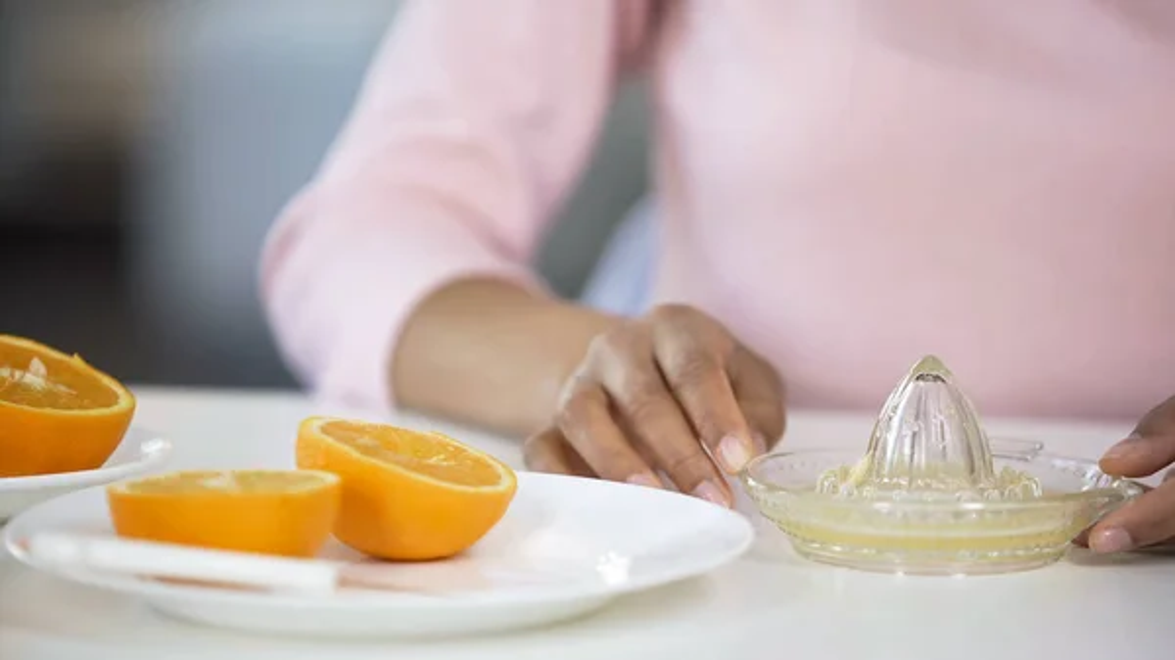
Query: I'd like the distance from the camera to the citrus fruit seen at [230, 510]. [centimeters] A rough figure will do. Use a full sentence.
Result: The depth of the citrus fruit seen at [230, 510] is 79 centimeters.
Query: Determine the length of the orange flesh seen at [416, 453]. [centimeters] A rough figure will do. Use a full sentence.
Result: From one end to the other, the orange flesh seen at [416, 453] is roughly 6 centimeters.
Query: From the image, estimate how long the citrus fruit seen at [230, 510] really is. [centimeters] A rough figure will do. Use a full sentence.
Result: The longest visible dimension of the citrus fruit seen at [230, 510] is 7 centimeters.
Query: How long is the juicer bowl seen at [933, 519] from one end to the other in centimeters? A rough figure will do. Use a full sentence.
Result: From one end to the other, the juicer bowl seen at [933, 519] is roughly 13 centimeters.
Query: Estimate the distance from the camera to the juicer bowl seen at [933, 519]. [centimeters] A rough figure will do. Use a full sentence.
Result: The camera is separated from the juicer bowl seen at [933, 519] by 86 centimeters.
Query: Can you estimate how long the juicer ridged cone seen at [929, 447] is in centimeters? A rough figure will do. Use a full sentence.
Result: The overall length of the juicer ridged cone seen at [929, 447] works out to 8 centimeters.
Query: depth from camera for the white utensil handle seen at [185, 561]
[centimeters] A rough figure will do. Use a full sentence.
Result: In camera coordinates, the white utensil handle seen at [185, 561] has a depth of 75 centimeters.
